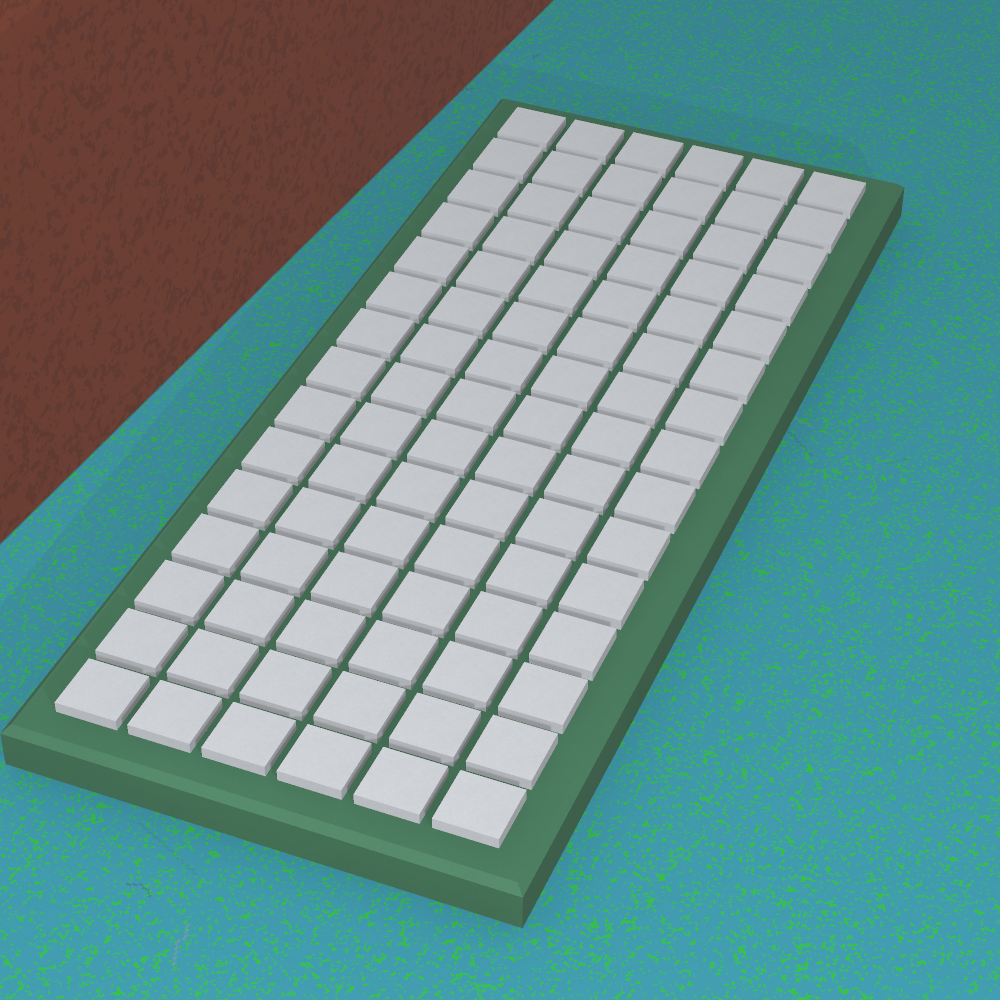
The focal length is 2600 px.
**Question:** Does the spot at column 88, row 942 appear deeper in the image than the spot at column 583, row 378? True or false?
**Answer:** False.

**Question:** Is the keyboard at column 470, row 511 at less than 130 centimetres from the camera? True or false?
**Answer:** True.

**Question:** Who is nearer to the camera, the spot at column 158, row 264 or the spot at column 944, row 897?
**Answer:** spot at column 944, row 897

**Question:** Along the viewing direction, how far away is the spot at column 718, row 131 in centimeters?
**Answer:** 82.1

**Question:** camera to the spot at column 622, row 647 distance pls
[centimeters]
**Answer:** 61.9

